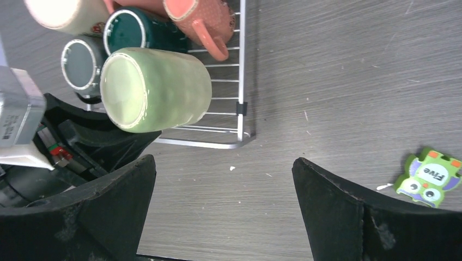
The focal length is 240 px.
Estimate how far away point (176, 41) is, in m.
0.34
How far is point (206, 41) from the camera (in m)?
0.28
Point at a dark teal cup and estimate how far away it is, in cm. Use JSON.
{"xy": [135, 29], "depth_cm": 29.3}
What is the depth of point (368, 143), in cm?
33.0
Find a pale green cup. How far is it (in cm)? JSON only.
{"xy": [156, 84], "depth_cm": 20.7}
